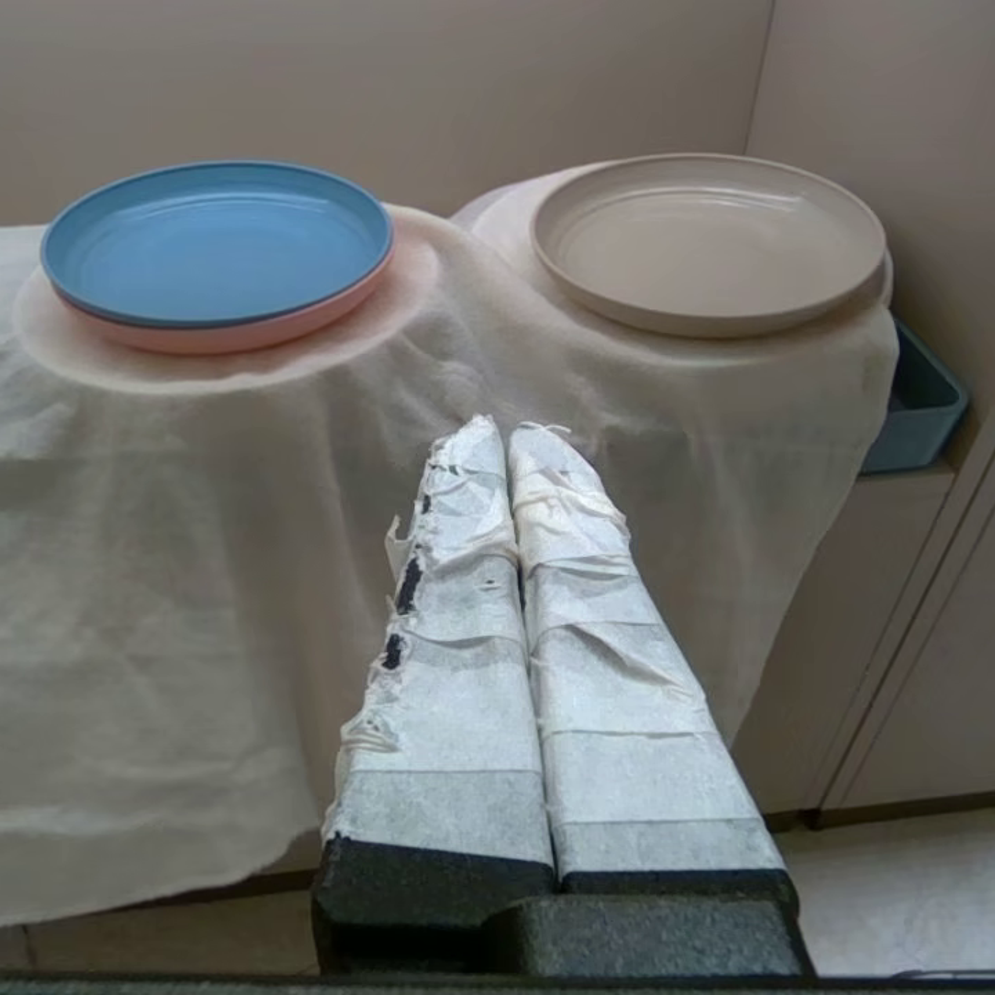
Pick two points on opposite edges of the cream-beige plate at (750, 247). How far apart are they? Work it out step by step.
Physical span ≈ 20.2 cm
Edge pixels: (534, 247), (886, 247)
Span in the image = 886 - 534 = 352 px
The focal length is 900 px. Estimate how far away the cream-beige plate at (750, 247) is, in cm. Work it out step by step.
Depth = focal length * physical span / span in the image = 900 * 20.2 / 352 = 51.6 cm
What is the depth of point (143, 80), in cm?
66.2
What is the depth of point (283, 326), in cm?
46.3
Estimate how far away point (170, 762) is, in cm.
47.8
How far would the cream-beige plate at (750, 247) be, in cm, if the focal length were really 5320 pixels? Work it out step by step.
Depth = focal length * physical span / span in the image = 5320 * 20.2 / 352 = 305.3 cm
